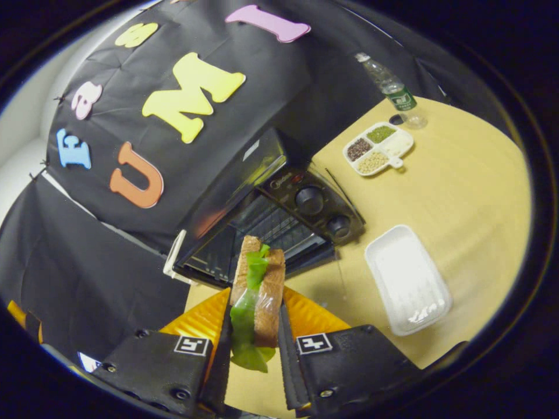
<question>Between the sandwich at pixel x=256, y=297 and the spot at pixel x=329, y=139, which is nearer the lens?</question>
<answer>the sandwich at pixel x=256, y=297</answer>
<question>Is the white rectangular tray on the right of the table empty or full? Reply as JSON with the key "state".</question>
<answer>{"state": "empty"}</answer>
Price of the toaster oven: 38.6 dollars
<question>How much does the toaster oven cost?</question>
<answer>38.6 dollars</answer>
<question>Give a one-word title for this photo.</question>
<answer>Gripper</answer>
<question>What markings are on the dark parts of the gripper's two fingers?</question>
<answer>Each one has a black and white square marker on it.</answer>
